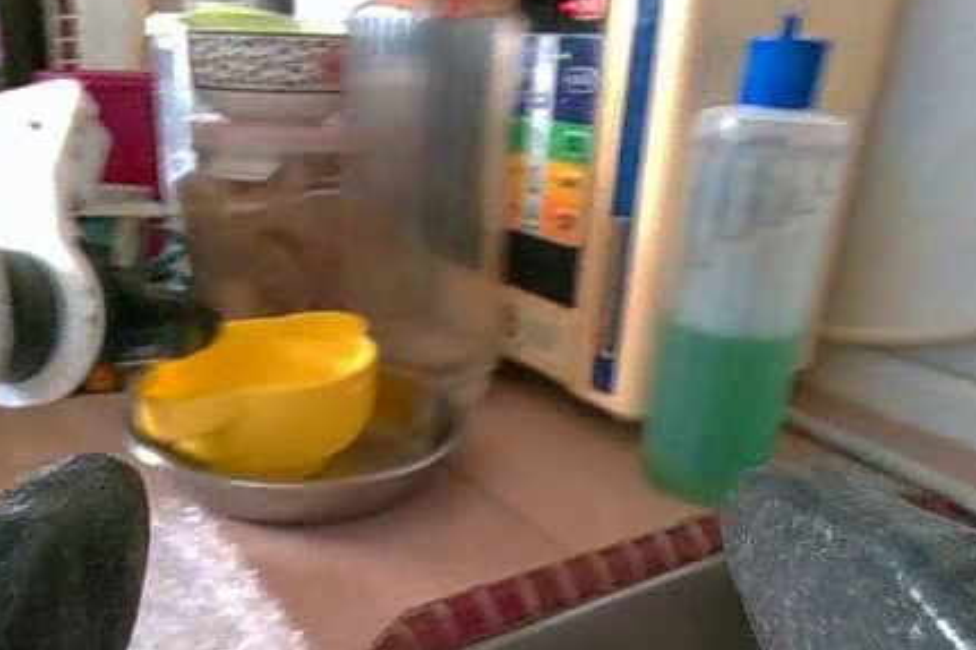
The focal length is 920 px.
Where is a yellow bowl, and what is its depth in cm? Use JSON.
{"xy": [277, 395], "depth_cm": 39.1}
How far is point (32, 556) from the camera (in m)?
0.071
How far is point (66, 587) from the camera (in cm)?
7.5
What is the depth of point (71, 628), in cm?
7.6
